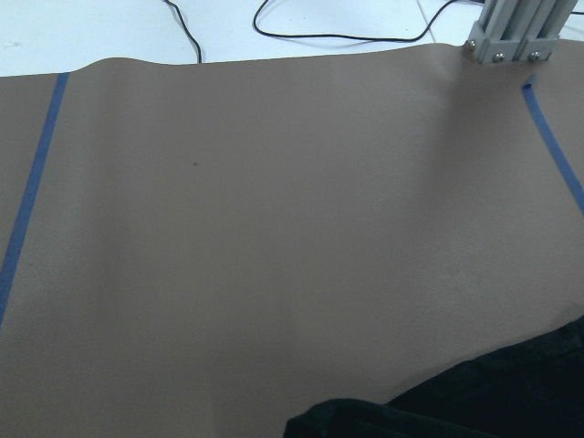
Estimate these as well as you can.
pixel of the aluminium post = (511, 31)
